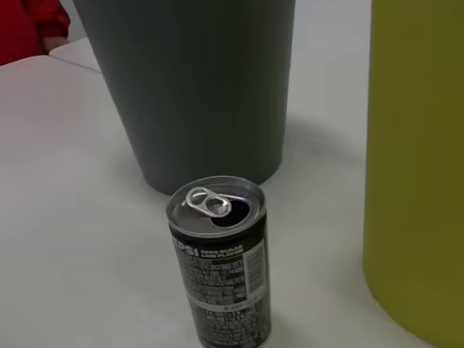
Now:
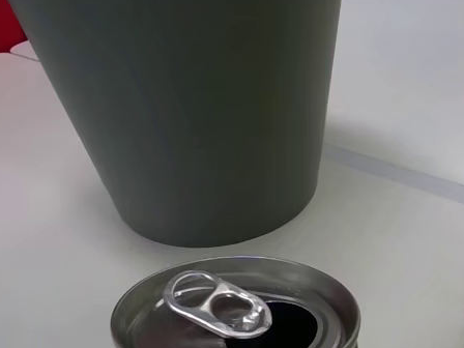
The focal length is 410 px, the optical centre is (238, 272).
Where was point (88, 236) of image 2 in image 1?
[122, 191]
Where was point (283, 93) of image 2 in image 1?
[251, 98]
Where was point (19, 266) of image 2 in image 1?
[75, 208]
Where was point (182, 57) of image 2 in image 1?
[189, 75]
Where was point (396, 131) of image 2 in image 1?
[346, 128]
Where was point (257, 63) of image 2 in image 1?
[233, 80]
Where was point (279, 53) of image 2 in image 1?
[247, 74]
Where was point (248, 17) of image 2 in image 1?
[227, 54]
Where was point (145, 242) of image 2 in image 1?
[161, 196]
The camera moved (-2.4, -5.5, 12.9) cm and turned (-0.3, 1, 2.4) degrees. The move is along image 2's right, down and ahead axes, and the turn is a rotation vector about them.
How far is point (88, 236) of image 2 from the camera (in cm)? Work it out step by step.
Match in image 1: (122, 191)
Lens distortion: small
Without the rotation = (122, 191) rotated by (0.3, -1, -2.4) degrees = (111, 193)
Disparity in y = 193 - 236 = -43 px
Pixels from centre = 193 - 272 = -79 px
Depth = (focal length * move down - pixels from centre * move ahead) / disparity = (410 * (-5.5) - (-79) * 12.9) / (-43) = (-2255 - (-1019.1)) / (-43) = -1235.9 / (-43) = 28.7 cm
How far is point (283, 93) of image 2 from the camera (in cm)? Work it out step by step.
Match in image 1: (251, 98)
Lens distortion: small
Without the rotation = (251, 98) rotated by (0.3, -1, -2.4) degrees = (237, 95)
Disparity in x = 237 - 283 = -46 px
Pixels from centre = 237 - 238 = -1 px
Depth = (focal length * move right - pixels from centre * move ahead) / disparity = (410 * (-2.4) - (-1) * 12.9) / (-46) = (-984 - (-12.9)) / (-46) = -971.1 / (-46) = 21.1 cm
